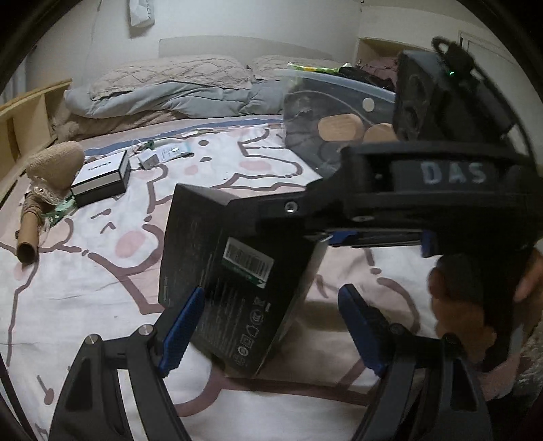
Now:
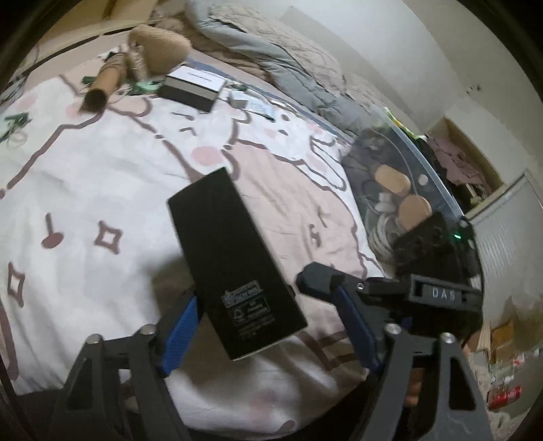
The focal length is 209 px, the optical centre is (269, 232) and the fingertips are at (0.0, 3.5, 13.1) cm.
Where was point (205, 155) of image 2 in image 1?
[127, 244]
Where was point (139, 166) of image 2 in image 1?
[78, 295]
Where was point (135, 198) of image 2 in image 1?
[83, 330]
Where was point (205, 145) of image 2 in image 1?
[126, 231]
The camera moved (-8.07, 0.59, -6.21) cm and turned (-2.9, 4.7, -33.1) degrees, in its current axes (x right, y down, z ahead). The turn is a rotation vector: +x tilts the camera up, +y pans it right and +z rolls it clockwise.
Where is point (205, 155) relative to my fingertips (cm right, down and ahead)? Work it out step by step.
In image 1: (127, 244)
Lens distortion: too large to triangulate
Depth by eye ≈ 26.2 cm
Right of the camera ≈ -8.8 cm
Down from the camera ≈ -10.5 cm
From the fingertips = (right, down, depth) − fingertips = (-8.8, -10.5, 26.2) − (0.0, 3.5, 13.1) = (-8.8, -14.0, 13.1) cm
Between the fingers? no
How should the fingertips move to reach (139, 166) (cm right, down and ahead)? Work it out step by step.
In image 1: (78, 295)
Lens distortion: too large to triangulate
Depth by eye ≈ 19.4 cm
Right of the camera ≈ -14.6 cm
Down from the camera ≈ -7.4 cm
From the fingertips = (right, down, depth) − fingertips = (-14.6, -7.4, 19.4) − (0.0, 3.5, 13.1) = (-14.6, -10.9, 6.3) cm
Between the fingers? no
